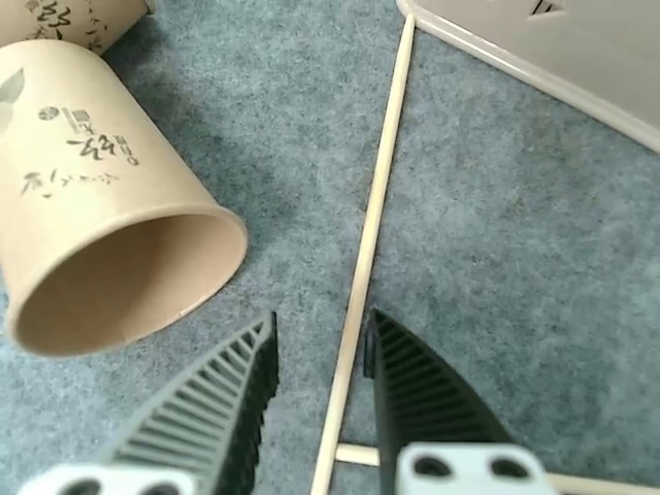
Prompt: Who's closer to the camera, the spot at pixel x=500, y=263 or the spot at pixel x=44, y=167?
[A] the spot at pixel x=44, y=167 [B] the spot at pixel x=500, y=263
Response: A

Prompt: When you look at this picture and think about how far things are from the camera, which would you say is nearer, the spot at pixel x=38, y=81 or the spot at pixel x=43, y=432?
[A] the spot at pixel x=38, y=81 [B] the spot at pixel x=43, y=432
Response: A

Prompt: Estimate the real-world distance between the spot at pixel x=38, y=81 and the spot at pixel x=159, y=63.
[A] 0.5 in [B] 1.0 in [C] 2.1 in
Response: C

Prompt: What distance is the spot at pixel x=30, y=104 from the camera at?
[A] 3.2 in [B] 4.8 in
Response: B

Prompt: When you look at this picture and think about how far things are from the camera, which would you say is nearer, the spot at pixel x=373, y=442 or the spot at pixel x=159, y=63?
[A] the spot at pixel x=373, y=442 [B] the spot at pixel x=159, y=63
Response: A

